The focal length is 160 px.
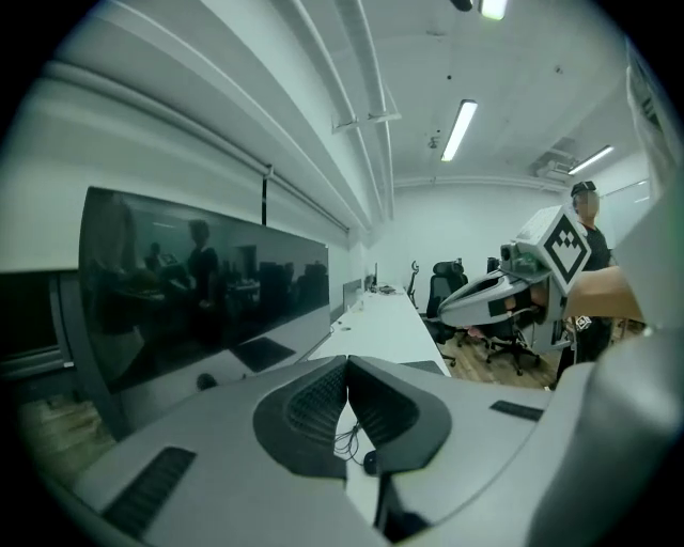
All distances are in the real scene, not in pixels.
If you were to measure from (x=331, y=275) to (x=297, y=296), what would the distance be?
1.374 meters

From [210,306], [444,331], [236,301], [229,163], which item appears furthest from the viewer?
[444,331]

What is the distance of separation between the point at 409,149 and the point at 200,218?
3.424m

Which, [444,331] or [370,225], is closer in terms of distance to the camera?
[444,331]

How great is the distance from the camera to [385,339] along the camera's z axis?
2.604ft

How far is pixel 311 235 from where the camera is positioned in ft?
4.655

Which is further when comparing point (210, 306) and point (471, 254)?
point (471, 254)

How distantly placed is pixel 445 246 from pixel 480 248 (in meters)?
0.760

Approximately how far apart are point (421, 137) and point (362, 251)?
2.231 metres

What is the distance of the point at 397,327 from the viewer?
955 mm

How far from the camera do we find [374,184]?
160.3cm

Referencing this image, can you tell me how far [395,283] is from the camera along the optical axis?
3121mm

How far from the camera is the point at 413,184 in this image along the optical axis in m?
2.878

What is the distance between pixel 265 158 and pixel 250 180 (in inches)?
6.39

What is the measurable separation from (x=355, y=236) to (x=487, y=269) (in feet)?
6.041

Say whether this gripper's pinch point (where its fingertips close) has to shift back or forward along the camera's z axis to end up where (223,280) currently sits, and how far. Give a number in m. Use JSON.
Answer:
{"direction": "forward", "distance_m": 0.117}

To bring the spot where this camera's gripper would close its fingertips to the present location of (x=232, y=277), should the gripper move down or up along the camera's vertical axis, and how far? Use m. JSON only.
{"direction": "up", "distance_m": 0.050}

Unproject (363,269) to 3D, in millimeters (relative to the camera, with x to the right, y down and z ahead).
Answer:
(309, -90, 2566)

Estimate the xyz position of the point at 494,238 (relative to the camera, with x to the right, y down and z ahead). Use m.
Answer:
(3.038, -0.746, 2.552)

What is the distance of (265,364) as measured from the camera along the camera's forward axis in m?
0.297

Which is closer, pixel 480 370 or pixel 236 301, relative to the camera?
pixel 236 301

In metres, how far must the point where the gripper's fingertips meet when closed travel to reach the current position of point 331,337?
0.803

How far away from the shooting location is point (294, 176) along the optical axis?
1017 millimetres

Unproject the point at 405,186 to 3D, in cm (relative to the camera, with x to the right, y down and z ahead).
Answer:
(124.7, -182.5, 295.4)

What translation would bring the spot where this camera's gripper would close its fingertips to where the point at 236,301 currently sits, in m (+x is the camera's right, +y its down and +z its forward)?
(-0.195, -0.007, 0.139)

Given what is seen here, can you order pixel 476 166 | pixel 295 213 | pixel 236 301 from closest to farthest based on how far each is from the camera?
pixel 236 301, pixel 295 213, pixel 476 166

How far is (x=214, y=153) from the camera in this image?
1.724 ft
